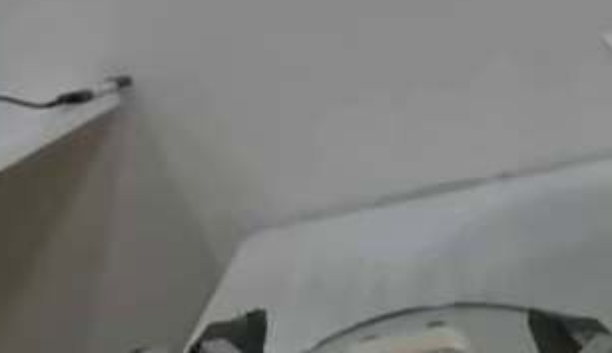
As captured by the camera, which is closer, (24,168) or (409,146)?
(409,146)

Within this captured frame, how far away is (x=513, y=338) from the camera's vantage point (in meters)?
0.464

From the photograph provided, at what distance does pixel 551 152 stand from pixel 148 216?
49.0 centimetres

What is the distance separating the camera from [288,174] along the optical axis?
0.785 meters

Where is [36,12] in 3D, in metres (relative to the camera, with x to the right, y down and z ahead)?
(-0.300, -0.184, 0.760)

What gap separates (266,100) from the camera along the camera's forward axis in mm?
759

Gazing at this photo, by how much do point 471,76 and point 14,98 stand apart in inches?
20.35

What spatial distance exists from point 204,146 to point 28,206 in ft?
0.792

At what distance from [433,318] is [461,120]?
0.953 feet

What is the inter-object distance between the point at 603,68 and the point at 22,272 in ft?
2.476

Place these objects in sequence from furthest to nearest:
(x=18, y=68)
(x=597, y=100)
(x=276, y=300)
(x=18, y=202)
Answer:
(x=18, y=202), (x=18, y=68), (x=597, y=100), (x=276, y=300)

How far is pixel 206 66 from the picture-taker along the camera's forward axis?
75.4 centimetres

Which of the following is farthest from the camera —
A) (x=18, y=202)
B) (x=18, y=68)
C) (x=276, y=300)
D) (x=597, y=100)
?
(x=18, y=202)

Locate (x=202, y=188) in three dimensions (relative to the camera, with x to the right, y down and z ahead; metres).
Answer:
(-0.123, 0.014, 0.805)

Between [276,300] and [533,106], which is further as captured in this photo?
[533,106]

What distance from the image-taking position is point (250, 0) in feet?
2.373

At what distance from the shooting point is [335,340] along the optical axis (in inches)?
20.77

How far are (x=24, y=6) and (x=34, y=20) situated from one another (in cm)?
1.8

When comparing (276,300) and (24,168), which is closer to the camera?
(276,300)

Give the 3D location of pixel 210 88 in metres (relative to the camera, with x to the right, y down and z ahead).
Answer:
(-0.108, -0.101, 0.763)

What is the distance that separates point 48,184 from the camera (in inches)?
32.70

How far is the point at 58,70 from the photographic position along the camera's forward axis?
78.0 cm

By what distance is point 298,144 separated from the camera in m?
0.772
